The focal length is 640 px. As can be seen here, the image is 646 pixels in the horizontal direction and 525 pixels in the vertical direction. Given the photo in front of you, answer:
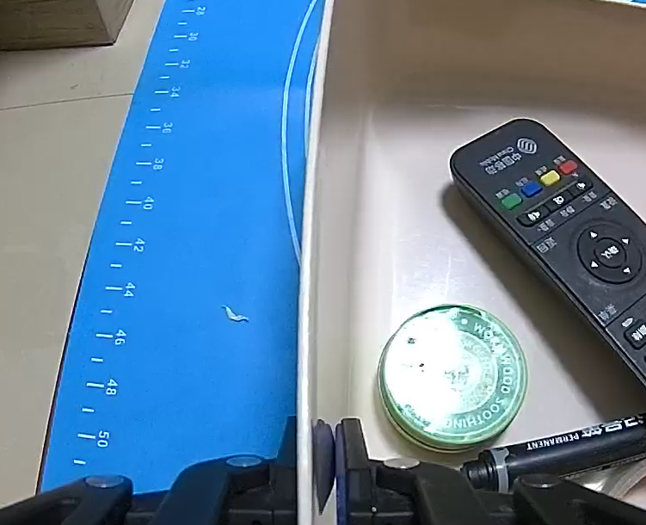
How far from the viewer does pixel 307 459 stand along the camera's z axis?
0.316ft

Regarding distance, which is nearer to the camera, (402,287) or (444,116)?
(402,287)

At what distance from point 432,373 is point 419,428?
0.018 meters

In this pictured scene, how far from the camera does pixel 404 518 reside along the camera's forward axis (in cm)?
9.3

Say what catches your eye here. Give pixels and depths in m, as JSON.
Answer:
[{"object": "pale tiled floor", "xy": [7, 200], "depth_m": 0.814}]

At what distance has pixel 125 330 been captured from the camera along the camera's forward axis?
0.237 meters

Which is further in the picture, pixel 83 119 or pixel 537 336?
pixel 83 119

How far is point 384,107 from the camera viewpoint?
0.867 feet

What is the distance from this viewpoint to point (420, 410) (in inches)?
7.80

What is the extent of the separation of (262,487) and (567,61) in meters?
0.233

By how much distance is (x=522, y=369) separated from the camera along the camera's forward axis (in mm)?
203

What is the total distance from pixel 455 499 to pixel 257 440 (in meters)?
0.141

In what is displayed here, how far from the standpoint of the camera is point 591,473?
19.9cm

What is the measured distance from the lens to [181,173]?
0.883 ft

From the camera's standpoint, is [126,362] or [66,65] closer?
[126,362]

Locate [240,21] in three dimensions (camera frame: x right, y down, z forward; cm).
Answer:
(-4.2, -12.3, 31.1)

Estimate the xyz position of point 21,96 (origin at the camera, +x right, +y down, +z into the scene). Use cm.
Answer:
(-46.9, -26.0, 90.2)
